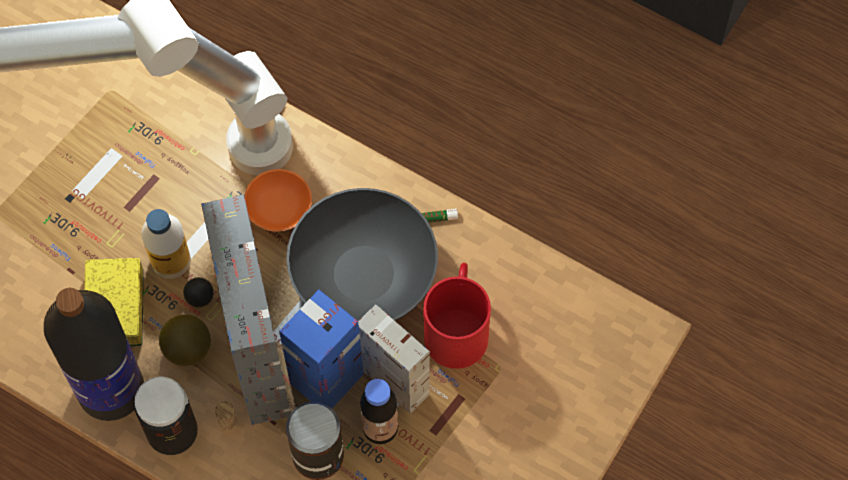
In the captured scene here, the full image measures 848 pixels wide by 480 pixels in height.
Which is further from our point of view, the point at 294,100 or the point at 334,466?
the point at 294,100

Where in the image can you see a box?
[394, 358]

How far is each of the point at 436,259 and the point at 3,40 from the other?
0.625 m

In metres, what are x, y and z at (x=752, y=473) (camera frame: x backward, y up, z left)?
(-3.299, -0.406, -0.571)

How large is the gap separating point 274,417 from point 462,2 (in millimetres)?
1445

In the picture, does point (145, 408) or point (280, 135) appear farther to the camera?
point (280, 135)

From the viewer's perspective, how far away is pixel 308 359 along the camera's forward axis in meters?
2.291

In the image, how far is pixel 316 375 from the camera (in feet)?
7.625

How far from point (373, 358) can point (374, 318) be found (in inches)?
2.98

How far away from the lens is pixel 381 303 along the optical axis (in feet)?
8.213

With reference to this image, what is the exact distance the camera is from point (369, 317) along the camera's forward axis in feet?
7.633

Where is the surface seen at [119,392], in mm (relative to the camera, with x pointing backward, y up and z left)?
(-2370, -190, 380)

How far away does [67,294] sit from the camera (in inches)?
85.87

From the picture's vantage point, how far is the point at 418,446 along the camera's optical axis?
243.1 centimetres

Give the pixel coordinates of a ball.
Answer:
[184,340]

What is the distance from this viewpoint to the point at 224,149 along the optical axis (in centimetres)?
260.1

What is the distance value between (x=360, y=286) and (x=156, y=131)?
0.367 metres

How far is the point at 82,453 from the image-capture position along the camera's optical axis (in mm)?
3318

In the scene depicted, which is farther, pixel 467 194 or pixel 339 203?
pixel 467 194
